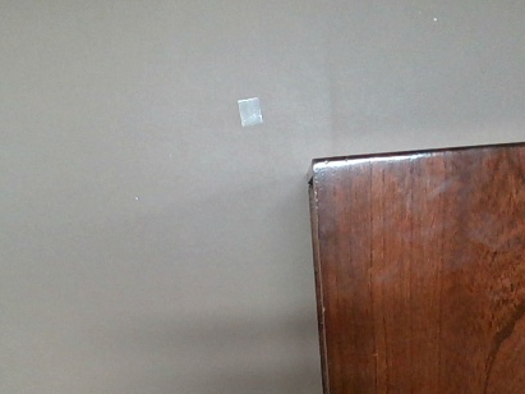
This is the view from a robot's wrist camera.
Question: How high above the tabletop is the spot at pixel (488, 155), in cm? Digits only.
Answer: 20.7

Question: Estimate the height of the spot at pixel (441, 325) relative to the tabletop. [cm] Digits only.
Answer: 20.8

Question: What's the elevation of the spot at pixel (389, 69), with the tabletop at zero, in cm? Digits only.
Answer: 0.0

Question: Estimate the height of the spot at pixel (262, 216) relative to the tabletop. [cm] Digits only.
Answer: 0.0

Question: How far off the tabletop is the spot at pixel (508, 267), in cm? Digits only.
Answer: 20.8

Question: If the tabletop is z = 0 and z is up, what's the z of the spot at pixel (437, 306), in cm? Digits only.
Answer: 20.8

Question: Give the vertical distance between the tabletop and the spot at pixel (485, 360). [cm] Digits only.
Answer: 20.8

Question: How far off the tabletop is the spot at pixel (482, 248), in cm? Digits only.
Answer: 20.8

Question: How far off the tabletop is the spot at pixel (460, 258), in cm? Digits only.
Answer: 20.8

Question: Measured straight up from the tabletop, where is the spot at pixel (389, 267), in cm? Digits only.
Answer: 20.8

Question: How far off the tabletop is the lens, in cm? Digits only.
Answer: 57.7

